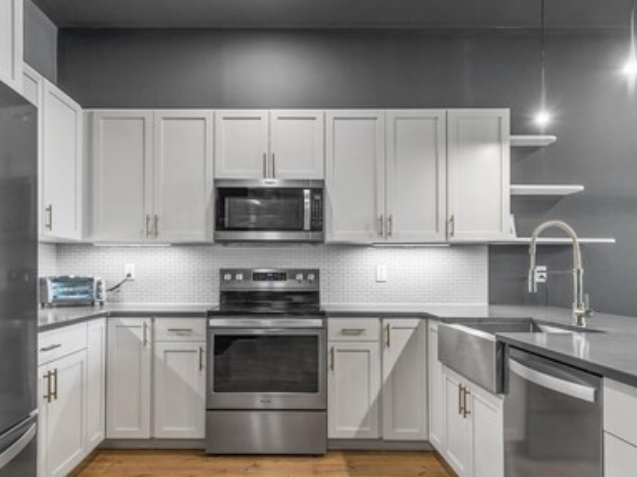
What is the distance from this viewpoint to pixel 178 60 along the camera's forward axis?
386 cm

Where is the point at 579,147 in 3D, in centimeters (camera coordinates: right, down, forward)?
(183, -63, 395)

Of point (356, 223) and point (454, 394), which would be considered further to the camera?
point (356, 223)

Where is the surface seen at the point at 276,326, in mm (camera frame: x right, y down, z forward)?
(-261, 550, 3284)

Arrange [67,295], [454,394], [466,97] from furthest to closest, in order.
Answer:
[466,97] → [67,295] → [454,394]

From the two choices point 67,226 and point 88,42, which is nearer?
point 67,226

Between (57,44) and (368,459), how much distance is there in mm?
3538

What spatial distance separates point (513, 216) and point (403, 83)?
47.9 inches

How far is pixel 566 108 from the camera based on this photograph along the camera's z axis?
3966 mm

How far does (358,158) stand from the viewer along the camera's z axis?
363cm

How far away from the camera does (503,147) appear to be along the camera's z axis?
3.66m

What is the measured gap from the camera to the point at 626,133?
3.98m

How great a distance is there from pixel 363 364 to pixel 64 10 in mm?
3039

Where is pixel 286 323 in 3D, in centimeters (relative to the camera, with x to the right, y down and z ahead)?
(-20, 53, 329)

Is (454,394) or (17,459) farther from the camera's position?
(454,394)

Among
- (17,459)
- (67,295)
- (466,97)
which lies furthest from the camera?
(466,97)

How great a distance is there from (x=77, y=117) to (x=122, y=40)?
783mm

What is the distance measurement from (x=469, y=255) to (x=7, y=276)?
308 cm

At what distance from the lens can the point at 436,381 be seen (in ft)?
10.4

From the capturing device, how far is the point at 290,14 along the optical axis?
3677mm

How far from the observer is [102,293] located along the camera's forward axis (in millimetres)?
3545

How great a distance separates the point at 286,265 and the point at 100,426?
63.6 inches

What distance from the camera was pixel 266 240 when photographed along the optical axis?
3.50 m
